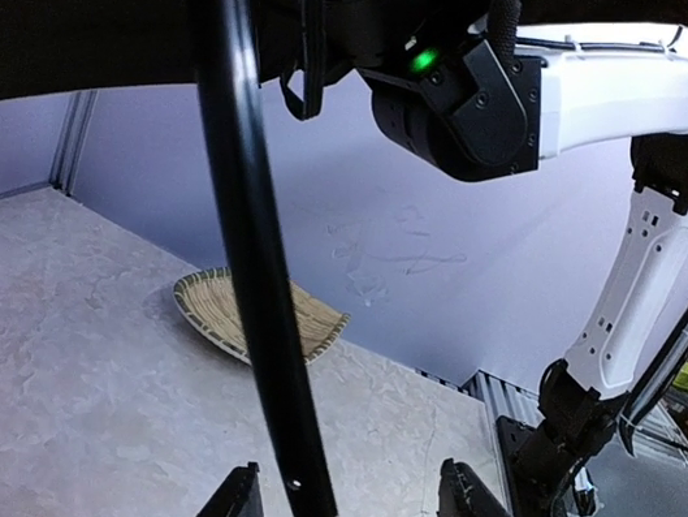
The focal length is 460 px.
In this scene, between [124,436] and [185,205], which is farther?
[185,205]

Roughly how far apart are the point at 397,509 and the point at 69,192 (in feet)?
2.200

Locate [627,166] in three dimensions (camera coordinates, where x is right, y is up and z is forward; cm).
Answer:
(40.7, 13.2, 56.5)

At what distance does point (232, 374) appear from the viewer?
1.410ft

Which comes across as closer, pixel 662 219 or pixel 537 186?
pixel 662 219

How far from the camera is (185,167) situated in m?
0.634

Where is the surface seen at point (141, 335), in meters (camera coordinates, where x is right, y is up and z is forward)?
(-0.199, -0.075, 0.418)

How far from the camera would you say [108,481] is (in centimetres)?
26.1

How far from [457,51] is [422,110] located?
0.033 m

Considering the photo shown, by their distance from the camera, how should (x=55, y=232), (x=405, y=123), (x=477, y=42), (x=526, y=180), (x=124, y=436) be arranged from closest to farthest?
(x=477, y=42) → (x=405, y=123) → (x=124, y=436) → (x=55, y=232) → (x=526, y=180)

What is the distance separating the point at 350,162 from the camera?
606 millimetres

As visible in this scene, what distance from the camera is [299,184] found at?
2.045 ft

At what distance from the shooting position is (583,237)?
0.602m

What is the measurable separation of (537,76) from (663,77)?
0.376 ft

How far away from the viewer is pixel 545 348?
0.659 metres

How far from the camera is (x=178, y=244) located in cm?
66.8

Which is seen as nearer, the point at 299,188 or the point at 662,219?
the point at 662,219

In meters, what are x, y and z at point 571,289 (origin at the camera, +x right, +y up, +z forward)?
(0.338, -0.047, 0.627)

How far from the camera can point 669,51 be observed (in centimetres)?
23.7

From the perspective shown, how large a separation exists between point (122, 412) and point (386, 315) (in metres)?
0.420

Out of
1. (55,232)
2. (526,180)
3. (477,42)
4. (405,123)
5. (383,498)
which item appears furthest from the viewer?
(526,180)

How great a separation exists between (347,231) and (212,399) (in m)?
0.321

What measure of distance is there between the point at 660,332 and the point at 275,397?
755mm
